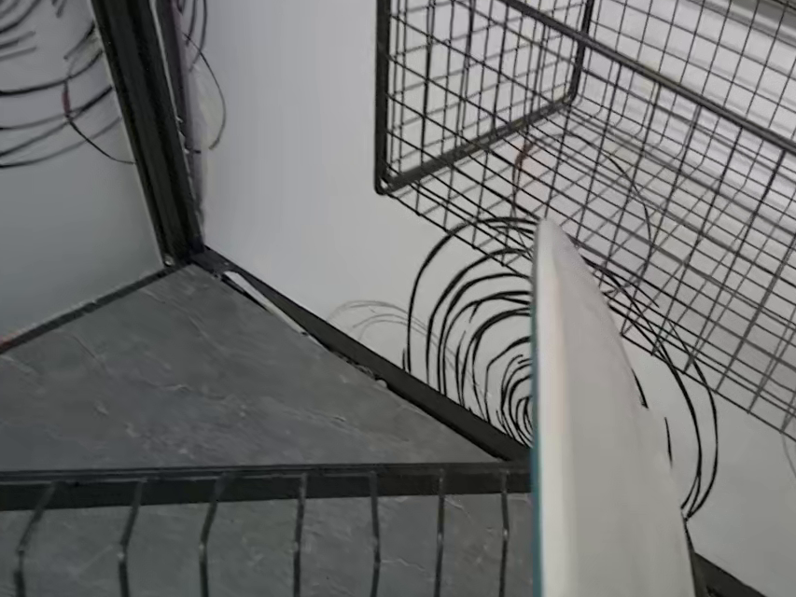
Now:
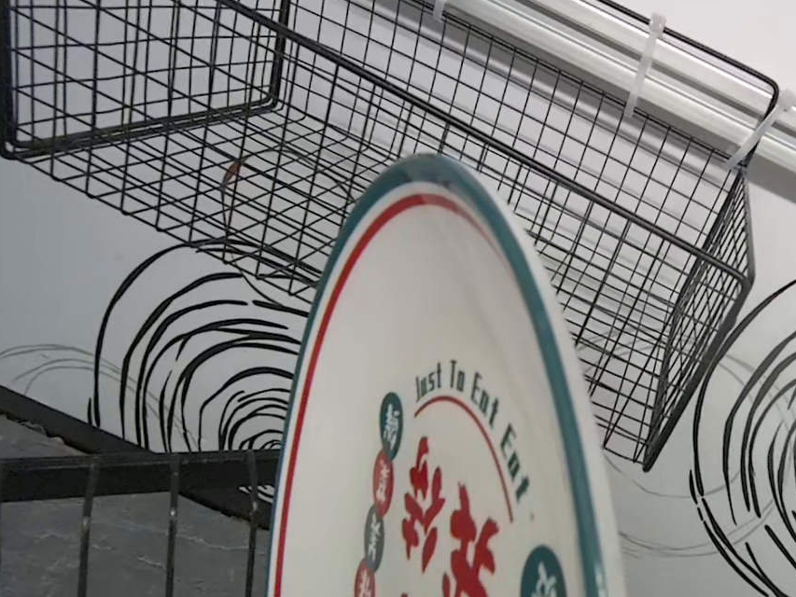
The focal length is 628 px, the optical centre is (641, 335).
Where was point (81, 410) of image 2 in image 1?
[398, 358]
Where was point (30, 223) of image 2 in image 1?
[363, 200]
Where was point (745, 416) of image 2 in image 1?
out of view
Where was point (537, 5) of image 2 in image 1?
out of view
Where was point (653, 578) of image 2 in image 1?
out of view
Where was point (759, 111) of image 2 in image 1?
out of view
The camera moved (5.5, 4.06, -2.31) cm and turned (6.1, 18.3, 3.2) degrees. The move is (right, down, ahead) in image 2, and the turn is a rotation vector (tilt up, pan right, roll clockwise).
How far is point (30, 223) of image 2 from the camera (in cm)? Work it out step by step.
In image 1: (363, 200)
Lens distortion: small, but non-square pixels can throw off triangulation
Estimated depth ≈ 46.6 cm
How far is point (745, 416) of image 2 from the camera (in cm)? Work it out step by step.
In image 1: out of view, so can't triangulate
Estimated depth ≈ 44.9 cm
